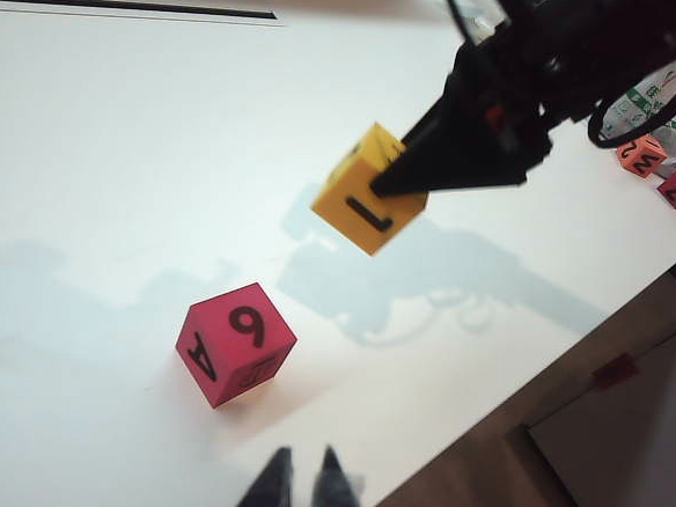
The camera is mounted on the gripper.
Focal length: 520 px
Identify the one closer to the camera: the point at (625,64) or the point at (412,102).
point at (625,64)
What depth does the camera see the point at (327,58) at, in cm? Digits only.
71.2
Give me the range from the camera to the point at (647,52). Answer in cm. Digits only.
23.4
The point at (493,366) from the point at (625,64), distance, in cm? Digits only.
29.6
Of the point at (233,112) and the point at (561,484), which sits deeper in the scene?
point at (561,484)
